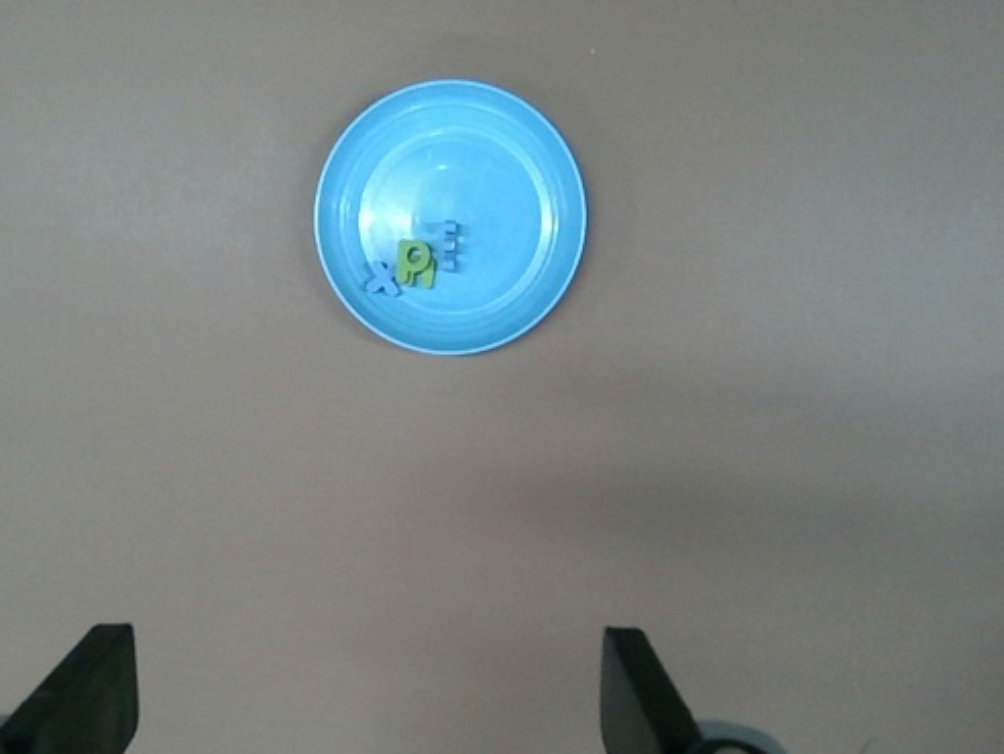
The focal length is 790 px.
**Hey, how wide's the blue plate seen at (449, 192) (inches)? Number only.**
8

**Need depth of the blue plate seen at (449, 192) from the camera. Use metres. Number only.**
0.59

